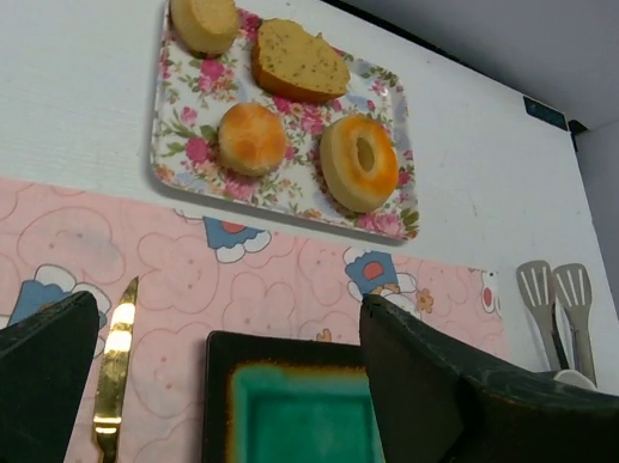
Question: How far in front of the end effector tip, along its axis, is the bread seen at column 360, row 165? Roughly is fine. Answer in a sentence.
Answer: The forward distance from the fingertips along the tool axis to the bread seen at column 360, row 165 is 28 centimeters.

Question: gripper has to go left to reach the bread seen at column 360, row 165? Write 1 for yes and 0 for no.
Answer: 0

